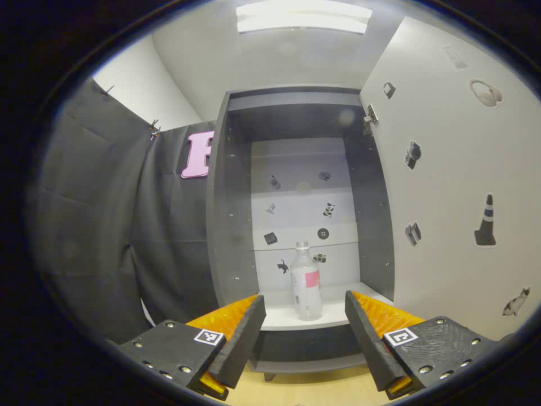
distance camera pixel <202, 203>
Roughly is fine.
87 cm.

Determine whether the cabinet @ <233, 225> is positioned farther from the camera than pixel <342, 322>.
Yes.

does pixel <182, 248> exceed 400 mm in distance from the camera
Yes.

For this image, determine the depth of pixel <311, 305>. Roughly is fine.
32 cm.

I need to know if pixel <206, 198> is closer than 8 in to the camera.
No.

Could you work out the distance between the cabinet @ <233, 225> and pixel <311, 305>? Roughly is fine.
28 cm.

